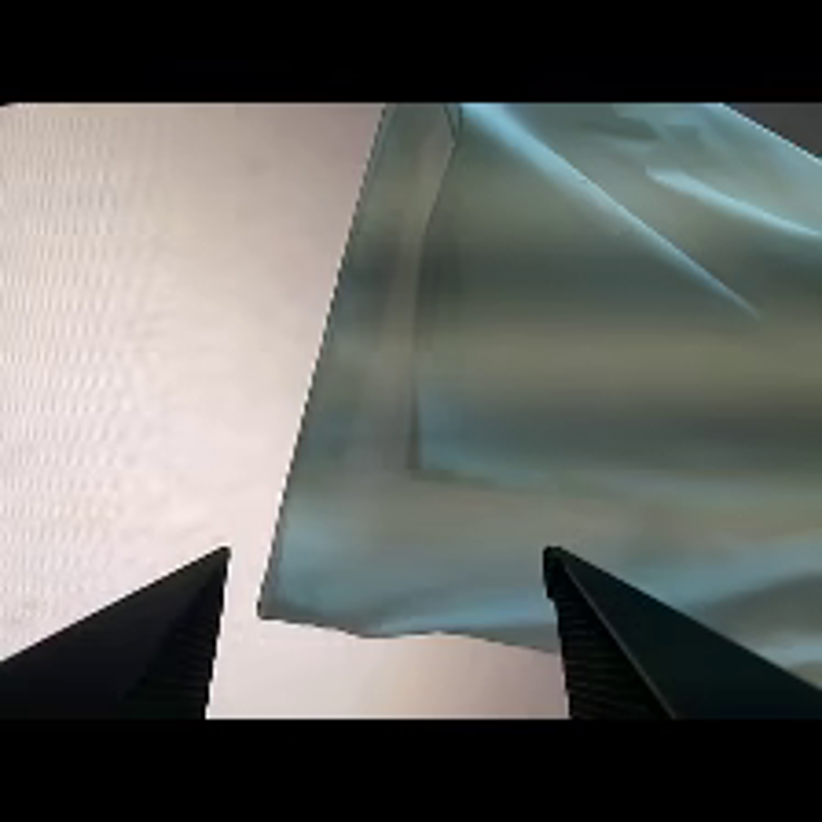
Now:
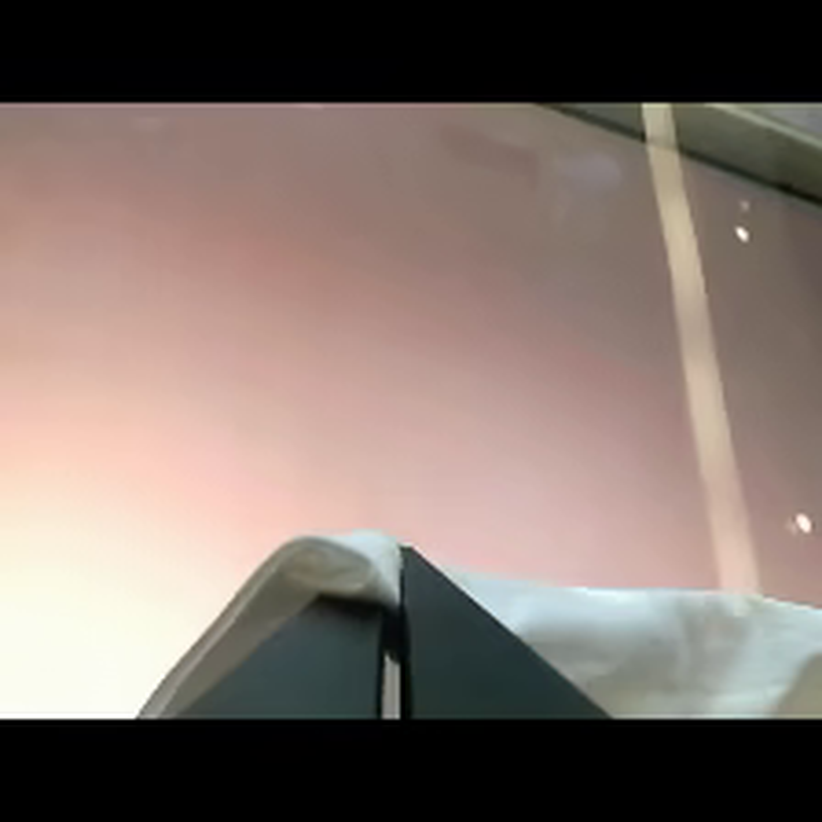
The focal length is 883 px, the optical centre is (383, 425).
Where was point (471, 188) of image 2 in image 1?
out of view
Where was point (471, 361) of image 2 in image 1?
out of view
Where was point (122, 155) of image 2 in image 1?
out of view
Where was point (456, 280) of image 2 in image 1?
out of view
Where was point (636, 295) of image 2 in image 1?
out of view
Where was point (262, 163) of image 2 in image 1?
out of view
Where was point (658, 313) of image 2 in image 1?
out of view
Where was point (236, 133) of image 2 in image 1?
out of view
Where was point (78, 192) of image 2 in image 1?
out of view
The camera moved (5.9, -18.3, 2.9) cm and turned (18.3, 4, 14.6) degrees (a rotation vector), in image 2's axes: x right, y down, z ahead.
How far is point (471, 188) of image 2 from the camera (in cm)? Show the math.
Match in image 1: out of view, so can't triangulate
Depth ≈ 62.7 cm
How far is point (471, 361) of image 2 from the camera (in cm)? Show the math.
Match in image 1: out of view, so can't triangulate
Depth ≈ 55.8 cm
